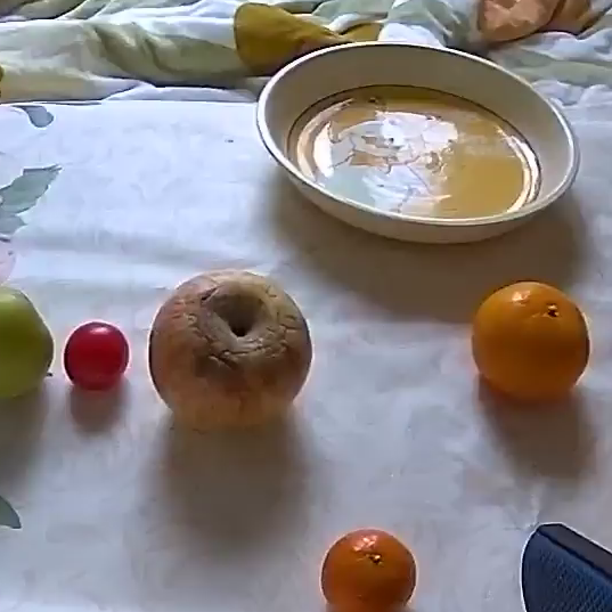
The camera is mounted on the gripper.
For the wrinkled apple to end up at the empty cream plate at (416, 157), does it shift right or left? -> right
is the wrinkled apple less than 3 centimeters across -> no
Compared with the wrinkled apple, is the empty cream plate at (416, 157) farther from the camera or closer to it? -> farther
In the image, is the wrinkled apple up or down from the empty cream plate at (416, 157)? -> down
